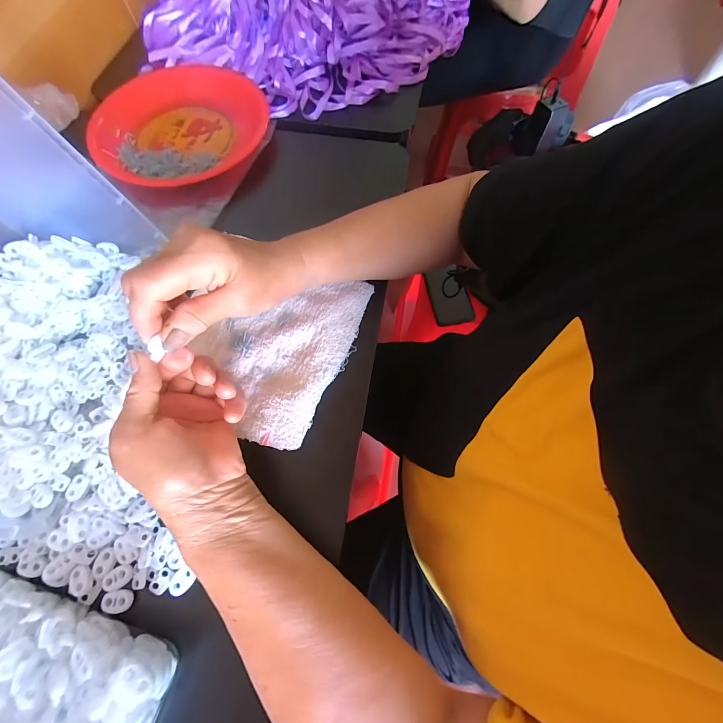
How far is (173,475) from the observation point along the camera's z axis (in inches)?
8.23

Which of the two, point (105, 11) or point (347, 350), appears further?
point (105, 11)

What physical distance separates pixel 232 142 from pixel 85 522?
0.481m

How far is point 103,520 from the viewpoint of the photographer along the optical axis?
272 mm

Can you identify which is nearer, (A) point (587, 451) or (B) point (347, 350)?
(A) point (587, 451)

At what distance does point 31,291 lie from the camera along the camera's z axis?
0.333m

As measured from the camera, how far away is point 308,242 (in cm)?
28.0

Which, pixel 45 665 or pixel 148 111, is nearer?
pixel 45 665

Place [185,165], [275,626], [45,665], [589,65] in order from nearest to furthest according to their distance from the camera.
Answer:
[275,626] < [45,665] < [185,165] < [589,65]

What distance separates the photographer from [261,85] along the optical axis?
1.596 ft

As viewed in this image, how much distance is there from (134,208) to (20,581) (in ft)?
1.096

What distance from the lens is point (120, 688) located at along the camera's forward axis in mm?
199

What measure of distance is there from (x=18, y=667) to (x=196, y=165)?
1.648 ft

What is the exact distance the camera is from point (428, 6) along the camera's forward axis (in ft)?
1.755

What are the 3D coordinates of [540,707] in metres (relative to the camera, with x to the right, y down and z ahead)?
(0.093, 0.179, 0.170)

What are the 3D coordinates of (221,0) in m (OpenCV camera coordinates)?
(-0.193, -0.496, 0.453)

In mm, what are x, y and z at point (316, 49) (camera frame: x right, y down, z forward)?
(-66, -451, 477)

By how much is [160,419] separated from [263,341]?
0.385ft

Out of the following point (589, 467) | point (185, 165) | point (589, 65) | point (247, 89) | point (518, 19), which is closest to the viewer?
point (589, 467)

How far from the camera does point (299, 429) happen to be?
0.964 feet

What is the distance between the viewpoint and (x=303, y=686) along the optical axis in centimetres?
19.5

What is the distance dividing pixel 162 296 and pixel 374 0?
1.790ft

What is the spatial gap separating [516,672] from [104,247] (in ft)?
1.669
